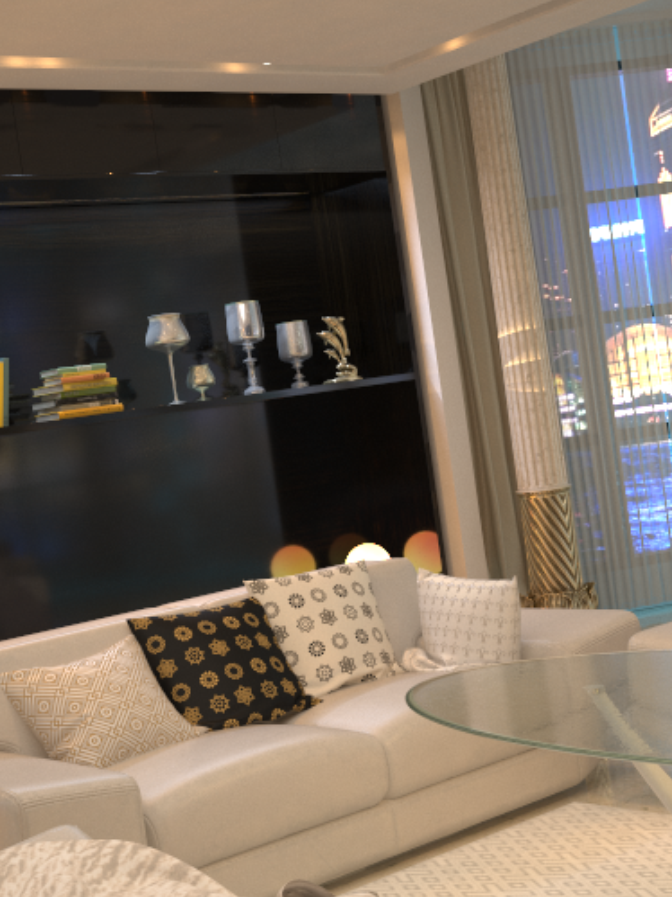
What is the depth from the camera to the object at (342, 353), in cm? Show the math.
Edge pixels: (332, 315), (343, 381)
Physical span across the view ~ 29.6 cm
Apparent span = sqrt((343 - 332)**2 + (381 - 315)**2) = 67 px
Focal length ~ 1590 px
Distance from the camera = focal length * physical span / apparent span = 1590 * 29.6 / 67 = 702.4 cm
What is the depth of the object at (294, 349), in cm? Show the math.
Edge pixels: (290, 321), (303, 386)
Physical span across the view ~ 30.2 cm
Apparent span = sqrt((303 - 290)**2 + (386 - 321)**2) = 66 px
Distance from the camera = focal length * physical span / apparent span = 1590 * 30.2 / 66 = 727.5 cm
